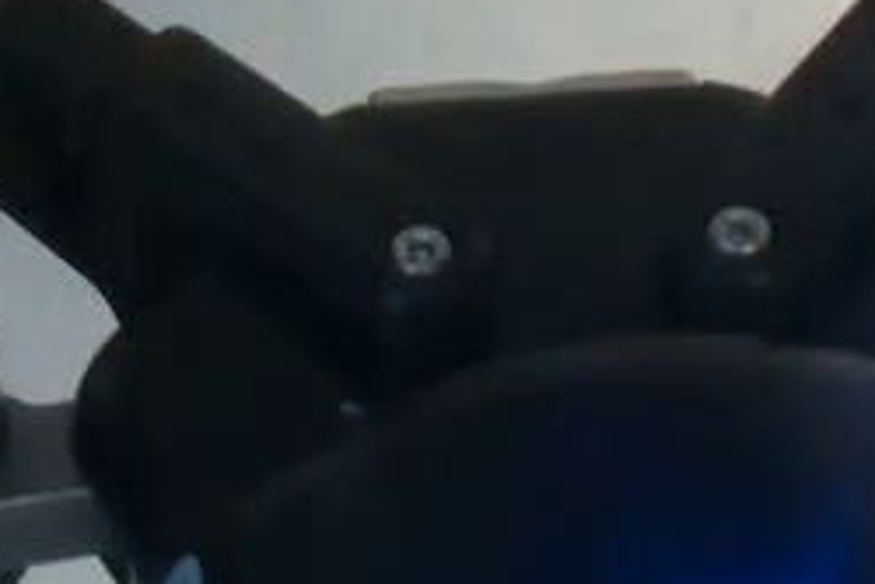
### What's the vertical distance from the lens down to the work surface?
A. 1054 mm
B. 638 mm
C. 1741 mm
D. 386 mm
D

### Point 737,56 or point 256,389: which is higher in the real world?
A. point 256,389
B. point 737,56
A

